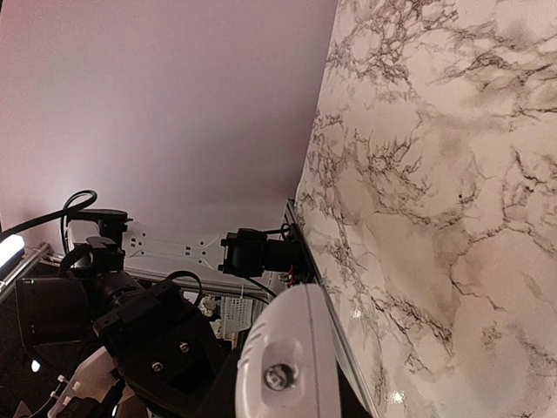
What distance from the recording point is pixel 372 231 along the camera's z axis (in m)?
0.320

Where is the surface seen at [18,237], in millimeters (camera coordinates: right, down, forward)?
(-726, 87, 645)

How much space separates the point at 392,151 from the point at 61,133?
77.9 centimetres

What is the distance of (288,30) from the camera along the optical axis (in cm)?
61.0

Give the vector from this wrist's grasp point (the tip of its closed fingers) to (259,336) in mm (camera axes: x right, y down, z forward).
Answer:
(-5, -26, -39)

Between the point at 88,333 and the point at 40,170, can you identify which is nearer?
the point at 88,333

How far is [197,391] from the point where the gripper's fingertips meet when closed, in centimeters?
10.5

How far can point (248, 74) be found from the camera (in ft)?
2.101

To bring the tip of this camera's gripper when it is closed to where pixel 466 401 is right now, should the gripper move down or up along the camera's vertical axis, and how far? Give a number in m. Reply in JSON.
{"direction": "down", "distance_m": 0.075}

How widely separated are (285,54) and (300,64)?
0.043 metres

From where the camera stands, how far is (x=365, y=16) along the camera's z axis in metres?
0.391

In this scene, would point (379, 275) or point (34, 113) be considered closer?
point (379, 275)

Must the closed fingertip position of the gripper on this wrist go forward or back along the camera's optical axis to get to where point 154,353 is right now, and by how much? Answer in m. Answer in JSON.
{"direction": "forward", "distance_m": 0.059}

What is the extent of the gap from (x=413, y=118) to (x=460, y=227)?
4.89 inches

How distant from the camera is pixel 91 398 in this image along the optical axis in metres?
0.139

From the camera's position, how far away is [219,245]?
526mm

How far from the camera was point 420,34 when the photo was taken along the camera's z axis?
247 mm

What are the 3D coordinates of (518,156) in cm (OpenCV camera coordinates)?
(14.9, -3.1, 13.7)

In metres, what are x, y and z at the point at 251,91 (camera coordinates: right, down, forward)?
(-0.045, -0.264, 0.655)

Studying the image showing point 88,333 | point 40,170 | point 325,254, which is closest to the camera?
point 88,333

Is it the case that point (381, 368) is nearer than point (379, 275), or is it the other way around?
point (381, 368)

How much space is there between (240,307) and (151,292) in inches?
39.03

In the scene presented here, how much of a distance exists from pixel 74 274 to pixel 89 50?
618 millimetres

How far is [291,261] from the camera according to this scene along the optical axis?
21.96 inches

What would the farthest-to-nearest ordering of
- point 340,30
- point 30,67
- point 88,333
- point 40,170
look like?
point 40,170 → point 30,67 → point 340,30 → point 88,333

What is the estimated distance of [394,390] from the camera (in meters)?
0.215

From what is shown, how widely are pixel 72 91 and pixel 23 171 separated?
29.8cm
